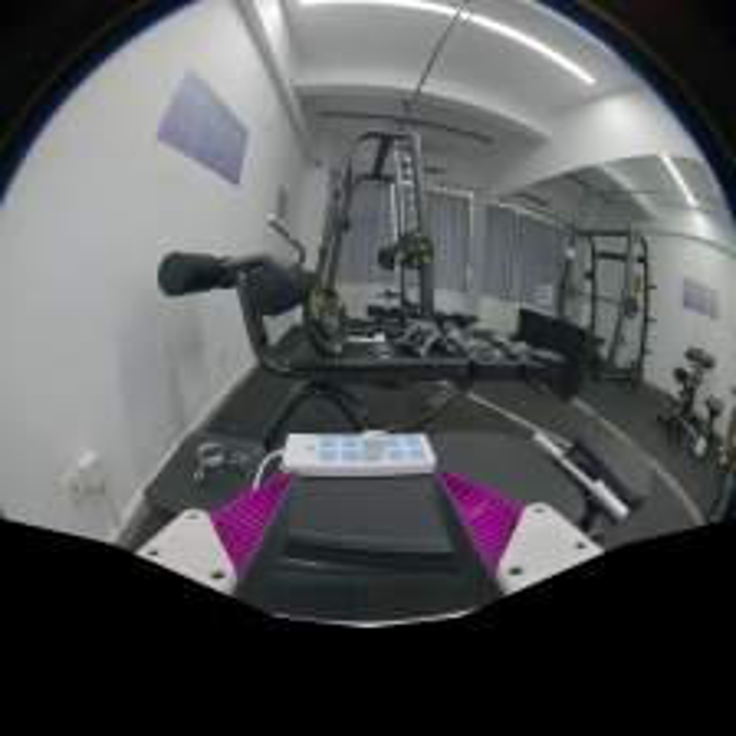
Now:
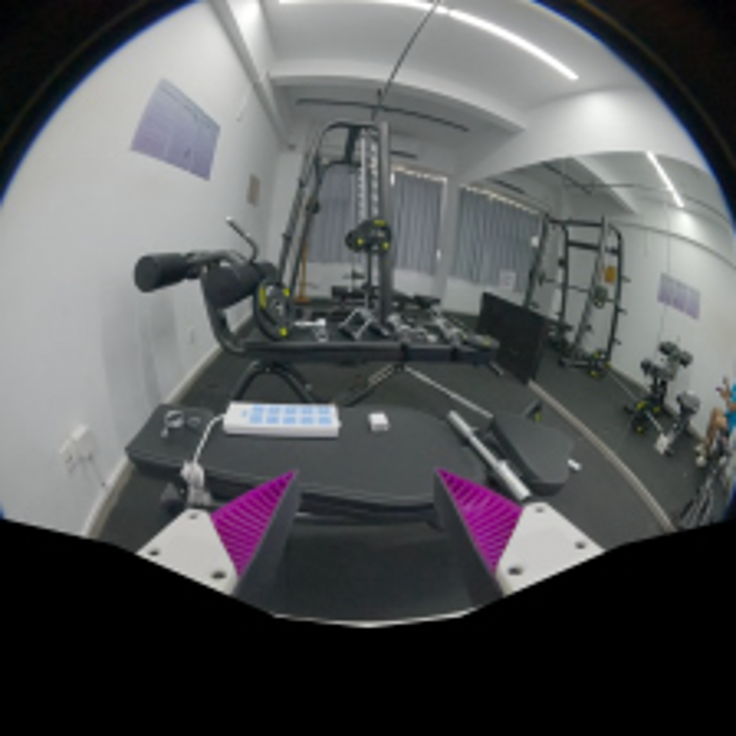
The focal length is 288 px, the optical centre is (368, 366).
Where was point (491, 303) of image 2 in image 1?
[529, 320]
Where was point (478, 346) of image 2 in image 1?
[545, 361]
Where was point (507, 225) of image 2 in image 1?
[535, 239]
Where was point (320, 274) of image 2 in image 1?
[350, 294]
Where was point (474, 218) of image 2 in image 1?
[503, 234]
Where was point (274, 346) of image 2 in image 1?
[327, 364]
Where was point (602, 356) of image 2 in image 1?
[635, 367]
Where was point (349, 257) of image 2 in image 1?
[381, 277]
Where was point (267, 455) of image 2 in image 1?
[351, 503]
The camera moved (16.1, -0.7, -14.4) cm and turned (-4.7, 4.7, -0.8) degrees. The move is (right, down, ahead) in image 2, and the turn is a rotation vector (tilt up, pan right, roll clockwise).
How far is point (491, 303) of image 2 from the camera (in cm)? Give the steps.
In image 1: (529, 320)
Lens distortion: too large to triangulate
Depth by eye ≈ 317.9 cm
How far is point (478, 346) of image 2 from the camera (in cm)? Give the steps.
In image 1: (545, 361)
Lens distortion: too large to triangulate
Depth by eye ≈ 126.0 cm
